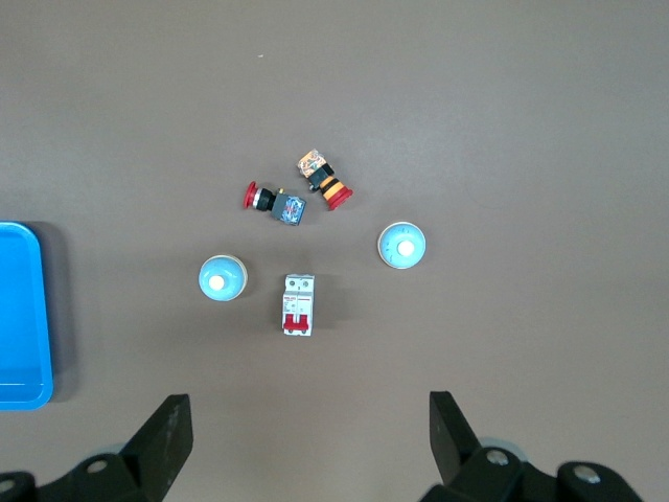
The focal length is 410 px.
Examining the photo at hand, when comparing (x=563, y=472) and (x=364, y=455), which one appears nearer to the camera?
(x=563, y=472)

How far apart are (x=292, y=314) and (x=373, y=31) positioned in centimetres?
37.7

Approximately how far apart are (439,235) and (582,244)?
20.2 cm

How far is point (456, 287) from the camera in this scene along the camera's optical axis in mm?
568

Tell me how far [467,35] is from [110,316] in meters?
0.620

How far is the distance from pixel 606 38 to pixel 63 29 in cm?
70.5

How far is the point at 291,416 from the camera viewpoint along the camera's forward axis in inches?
23.38

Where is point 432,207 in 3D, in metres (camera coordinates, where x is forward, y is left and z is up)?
(0.552, -0.130, 0.061)

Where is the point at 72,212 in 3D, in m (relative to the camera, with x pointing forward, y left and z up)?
(0.550, 0.363, 0.055)

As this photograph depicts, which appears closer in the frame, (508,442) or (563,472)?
(563,472)

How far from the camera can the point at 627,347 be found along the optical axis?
1.907 feet

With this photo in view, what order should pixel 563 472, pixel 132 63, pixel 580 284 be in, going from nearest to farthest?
pixel 563 472, pixel 132 63, pixel 580 284

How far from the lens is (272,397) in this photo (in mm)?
590

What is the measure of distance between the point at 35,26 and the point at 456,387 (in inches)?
29.46

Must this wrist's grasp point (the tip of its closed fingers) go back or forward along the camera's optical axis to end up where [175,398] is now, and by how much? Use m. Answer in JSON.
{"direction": "back", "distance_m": 0.019}

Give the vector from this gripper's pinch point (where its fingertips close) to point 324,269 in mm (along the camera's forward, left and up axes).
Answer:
(400, 6, 37)

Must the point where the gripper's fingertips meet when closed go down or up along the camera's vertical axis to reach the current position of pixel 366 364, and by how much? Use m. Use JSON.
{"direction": "down", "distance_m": 0.101}

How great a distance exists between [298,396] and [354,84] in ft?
1.453

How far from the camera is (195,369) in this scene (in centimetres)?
58.3

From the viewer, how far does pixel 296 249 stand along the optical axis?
0.560 meters

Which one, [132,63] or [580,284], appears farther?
[580,284]

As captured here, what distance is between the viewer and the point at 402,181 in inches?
21.54

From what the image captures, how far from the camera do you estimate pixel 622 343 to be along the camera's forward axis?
1.903 ft

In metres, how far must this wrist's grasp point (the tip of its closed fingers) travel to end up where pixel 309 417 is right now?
0.469

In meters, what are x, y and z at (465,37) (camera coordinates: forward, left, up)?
(0.521, -0.167, 0.280)

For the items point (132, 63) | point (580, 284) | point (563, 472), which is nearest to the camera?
point (563, 472)

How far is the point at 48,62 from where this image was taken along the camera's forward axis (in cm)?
52.4
